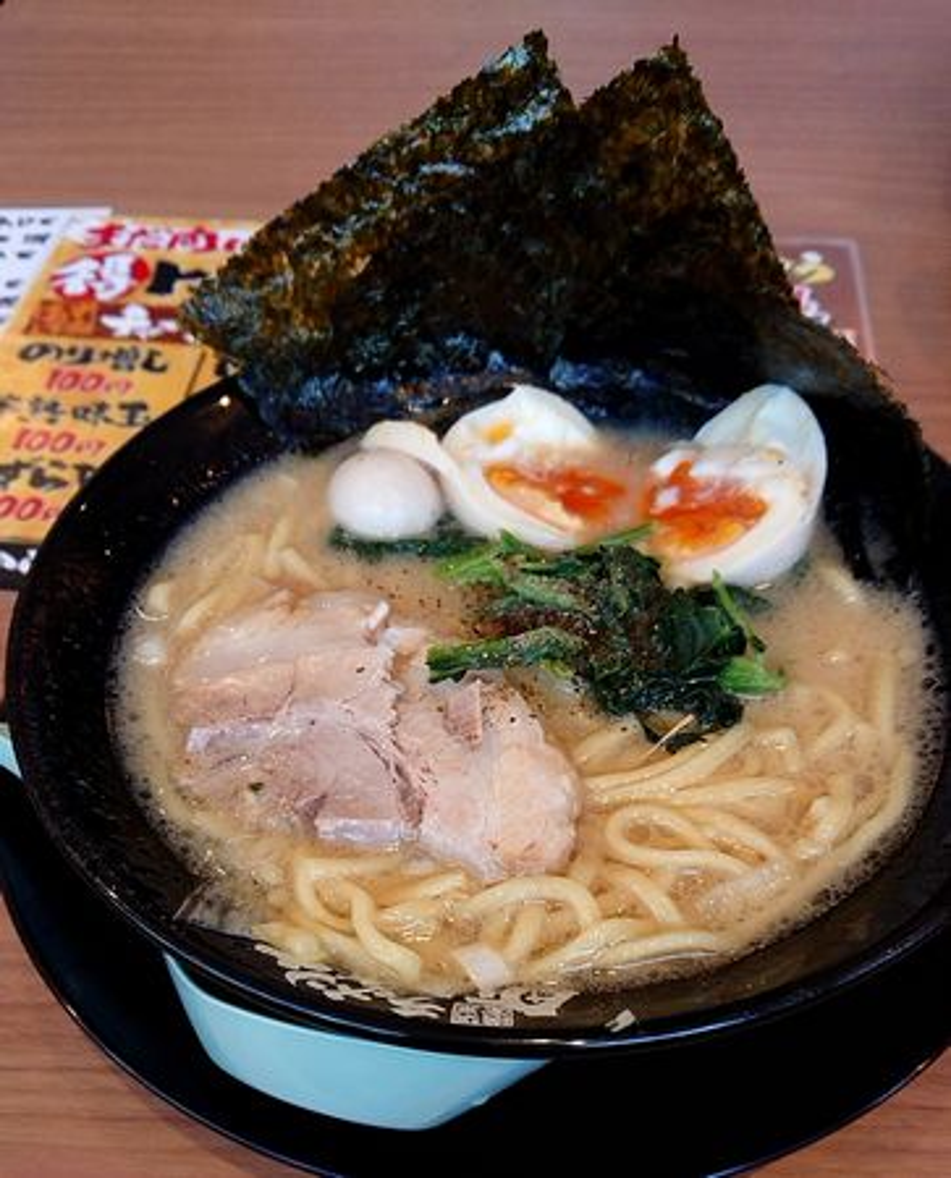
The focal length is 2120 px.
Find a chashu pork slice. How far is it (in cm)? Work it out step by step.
Position in the image: (297, 721)
Opposite edges: (237, 613), (370, 844)
Size in the image = √((370 − 237)² + (844 − 613)²) = 267 px
Real size ≈ 5.6 cm
Distance from the camera = focal length × real size / size in the image = 2120 × 5.6 / 267 = 44.5 cm
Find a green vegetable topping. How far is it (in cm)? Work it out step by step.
Position in the image: (614, 632)
Opposite edges: (438, 571), (782, 684)
Size in the image = √((782 − 438)² + (684 − 571)²) = 362 px
Real size ≈ 7.8 cm
Distance from the camera = focal length × real size / size in the image = 2120 × 7.8 / 362 = 45.7 cm
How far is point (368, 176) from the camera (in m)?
0.489
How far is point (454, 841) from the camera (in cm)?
42.3
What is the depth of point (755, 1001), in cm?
37.4
